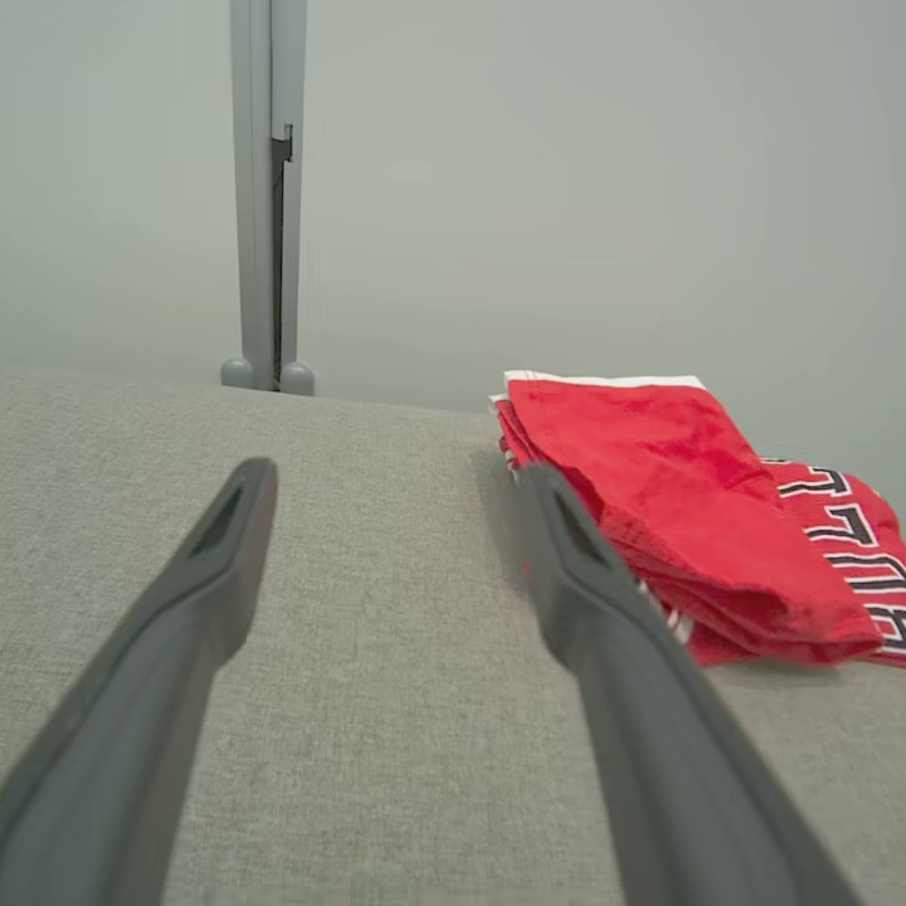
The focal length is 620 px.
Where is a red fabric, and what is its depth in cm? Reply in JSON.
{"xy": [644, 444], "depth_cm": 32.1}
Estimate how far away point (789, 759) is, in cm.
24.4
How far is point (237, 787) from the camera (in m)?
0.207
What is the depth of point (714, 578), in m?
0.249
